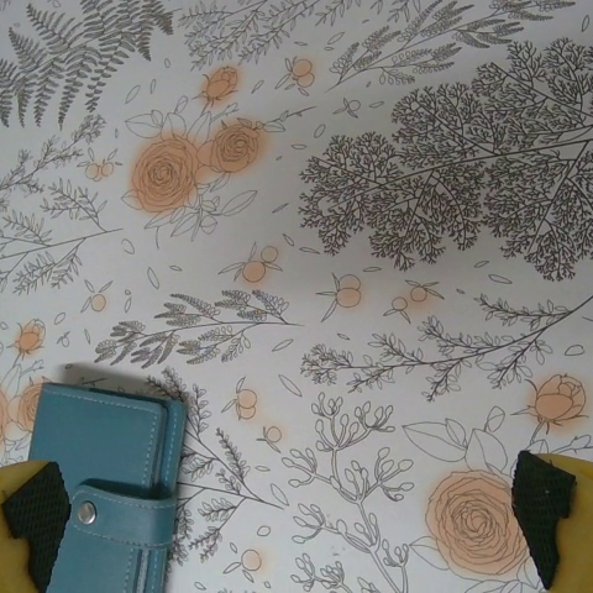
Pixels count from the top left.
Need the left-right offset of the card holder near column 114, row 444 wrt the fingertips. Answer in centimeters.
Around 7.9cm to the left.

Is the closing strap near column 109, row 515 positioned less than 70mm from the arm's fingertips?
no

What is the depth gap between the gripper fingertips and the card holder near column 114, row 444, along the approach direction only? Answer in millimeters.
104mm forward.

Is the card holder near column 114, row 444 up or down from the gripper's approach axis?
Move the gripper down.

